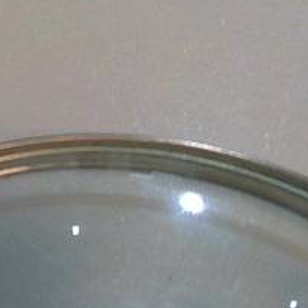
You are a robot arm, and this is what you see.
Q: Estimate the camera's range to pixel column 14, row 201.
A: 7.1 inches
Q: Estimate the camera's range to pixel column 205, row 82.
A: 8.6 inches
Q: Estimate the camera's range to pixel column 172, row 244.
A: 7.0 inches
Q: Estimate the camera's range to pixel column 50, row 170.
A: 7.4 inches
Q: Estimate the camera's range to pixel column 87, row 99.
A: 8.2 inches
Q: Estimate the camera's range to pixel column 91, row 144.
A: 7.6 inches
